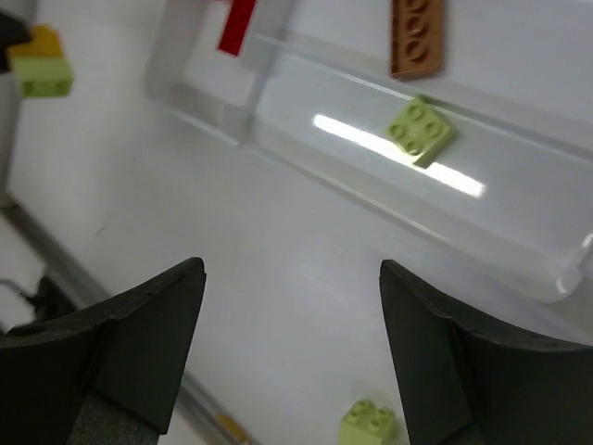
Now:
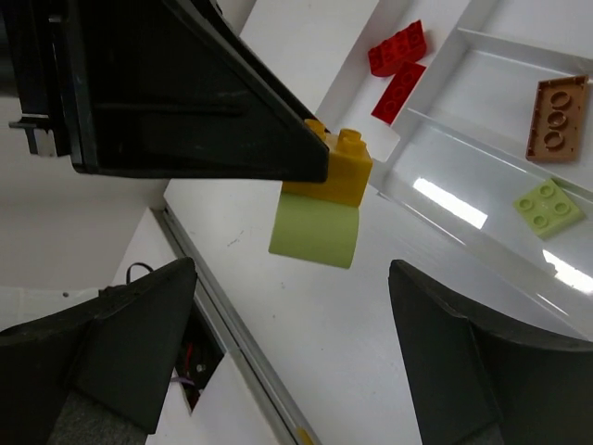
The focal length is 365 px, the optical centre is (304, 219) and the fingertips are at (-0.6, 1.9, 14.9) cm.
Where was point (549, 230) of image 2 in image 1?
[424, 155]
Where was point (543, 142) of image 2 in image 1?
[405, 54]
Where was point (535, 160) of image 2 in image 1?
[400, 77]
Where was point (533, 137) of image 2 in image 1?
[394, 50]
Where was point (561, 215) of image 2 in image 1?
[433, 137]
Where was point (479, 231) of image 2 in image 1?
[356, 168]
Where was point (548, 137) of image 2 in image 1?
[409, 48]
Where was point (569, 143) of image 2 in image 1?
[432, 51]
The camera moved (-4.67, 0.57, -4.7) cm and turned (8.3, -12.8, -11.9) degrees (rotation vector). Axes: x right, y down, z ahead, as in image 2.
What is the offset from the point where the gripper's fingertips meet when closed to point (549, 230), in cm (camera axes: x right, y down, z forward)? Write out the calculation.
Match in image 1: (424, 155)
Lens distortion: small, but there's too little parallax to triangulate reliably
Estimated depth ≈ 25.8 cm
Right of the camera ≈ 17.6 cm
Down from the camera ≈ 0.8 cm
Offset = (right, down, depth) - fingertips = (17.6, 0.8, 25.8) - (-0.6, 1.9, 14.9) = (18.2, -1.1, 10.9) cm
Between the fingers? no
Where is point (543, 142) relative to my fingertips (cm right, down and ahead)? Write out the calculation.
Match in image 1: (405, 54)
Lens distortion: small, but there's too little parallax to triangulate reliably
Estimated depth ≈ 27.6 cm
Right of the camera ≈ 18.3 cm
Down from the camera ≈ -5.9 cm
Offset = (right, down, depth) - fingertips = (18.3, -5.9, 27.6) - (-0.6, 1.9, 14.9) = (18.9, -7.8, 12.7) cm
Between the fingers? no
